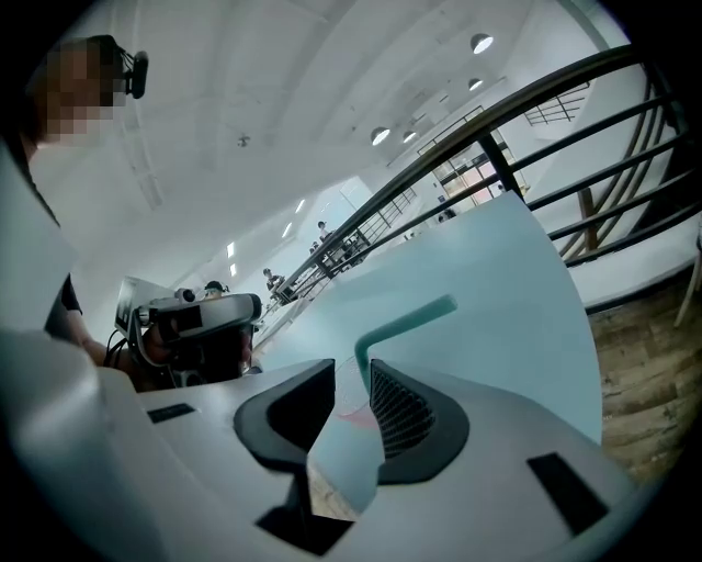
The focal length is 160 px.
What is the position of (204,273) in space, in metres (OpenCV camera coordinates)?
(-4.896, -0.171, 4.541)

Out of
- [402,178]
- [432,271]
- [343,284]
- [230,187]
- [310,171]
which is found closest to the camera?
[432,271]

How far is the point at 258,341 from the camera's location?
62.97 inches

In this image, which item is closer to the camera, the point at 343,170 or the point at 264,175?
the point at 264,175

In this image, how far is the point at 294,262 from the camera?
6.29 m

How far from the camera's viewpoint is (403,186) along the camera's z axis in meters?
0.71

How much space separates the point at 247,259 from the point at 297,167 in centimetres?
372.3

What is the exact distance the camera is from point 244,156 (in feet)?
8.42

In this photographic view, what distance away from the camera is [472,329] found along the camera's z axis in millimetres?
220

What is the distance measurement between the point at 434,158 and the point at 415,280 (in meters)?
0.54

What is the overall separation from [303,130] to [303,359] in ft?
15.59

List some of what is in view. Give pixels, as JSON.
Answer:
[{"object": "straw", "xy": [409, 319]}]

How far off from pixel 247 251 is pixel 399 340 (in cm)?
645.9

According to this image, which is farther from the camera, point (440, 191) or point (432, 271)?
point (440, 191)

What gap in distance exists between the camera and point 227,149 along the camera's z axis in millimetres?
2207

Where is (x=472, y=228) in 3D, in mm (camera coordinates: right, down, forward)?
(385, -158, 441)

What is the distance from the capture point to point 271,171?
9.849 ft

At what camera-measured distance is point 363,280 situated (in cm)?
81.4
